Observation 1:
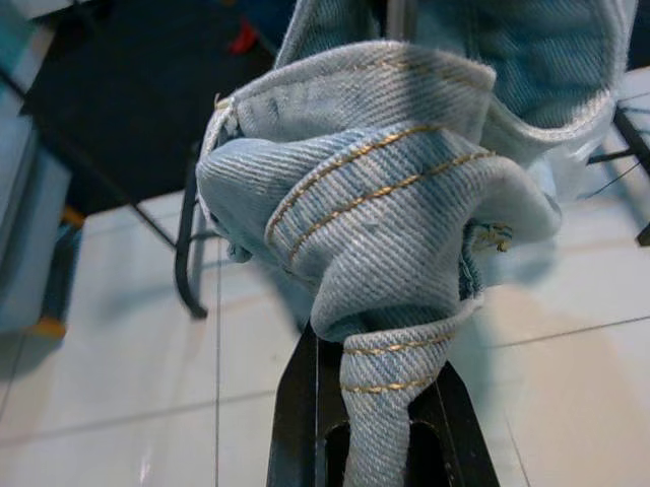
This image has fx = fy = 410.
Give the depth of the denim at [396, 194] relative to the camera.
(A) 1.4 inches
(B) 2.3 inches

B

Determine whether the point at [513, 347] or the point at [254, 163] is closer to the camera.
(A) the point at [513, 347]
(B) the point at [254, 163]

B

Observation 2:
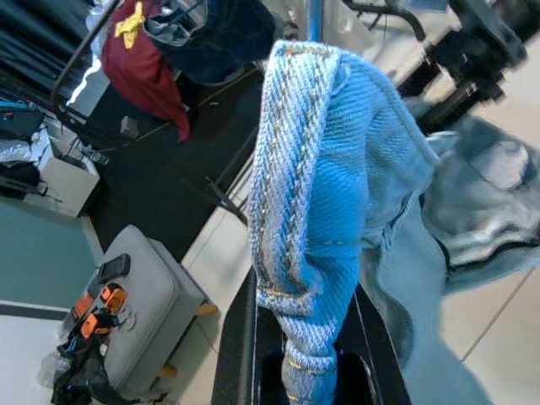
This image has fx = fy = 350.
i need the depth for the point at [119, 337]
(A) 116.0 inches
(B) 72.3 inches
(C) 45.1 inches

C

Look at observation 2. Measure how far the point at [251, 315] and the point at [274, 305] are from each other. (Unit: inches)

0.3 inches.

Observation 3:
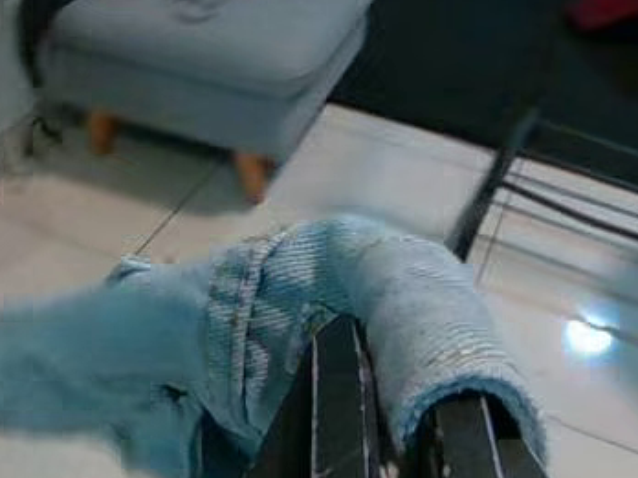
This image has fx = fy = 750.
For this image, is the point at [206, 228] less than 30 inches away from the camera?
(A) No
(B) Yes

A

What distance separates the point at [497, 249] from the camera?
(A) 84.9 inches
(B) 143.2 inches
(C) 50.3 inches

C

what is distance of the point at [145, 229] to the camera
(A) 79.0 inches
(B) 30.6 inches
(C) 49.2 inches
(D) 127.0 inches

C

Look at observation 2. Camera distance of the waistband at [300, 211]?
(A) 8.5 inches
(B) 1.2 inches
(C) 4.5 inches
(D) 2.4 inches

D

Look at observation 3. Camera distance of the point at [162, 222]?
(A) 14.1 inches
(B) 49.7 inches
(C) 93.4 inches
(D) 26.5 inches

B

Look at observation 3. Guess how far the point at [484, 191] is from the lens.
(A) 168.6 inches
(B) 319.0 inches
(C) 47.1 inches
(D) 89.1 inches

C

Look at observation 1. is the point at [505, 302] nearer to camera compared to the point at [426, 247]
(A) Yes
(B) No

B

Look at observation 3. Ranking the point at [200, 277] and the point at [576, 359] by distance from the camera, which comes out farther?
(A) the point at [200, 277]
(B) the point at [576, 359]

B

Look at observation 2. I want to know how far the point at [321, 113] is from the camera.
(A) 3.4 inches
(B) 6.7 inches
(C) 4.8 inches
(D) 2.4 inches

D

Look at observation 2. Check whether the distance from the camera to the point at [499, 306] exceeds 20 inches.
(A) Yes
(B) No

A

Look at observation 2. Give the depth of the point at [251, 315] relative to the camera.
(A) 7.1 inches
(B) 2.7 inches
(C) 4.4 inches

B

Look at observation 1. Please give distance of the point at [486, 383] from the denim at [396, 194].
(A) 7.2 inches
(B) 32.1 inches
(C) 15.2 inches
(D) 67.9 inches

B

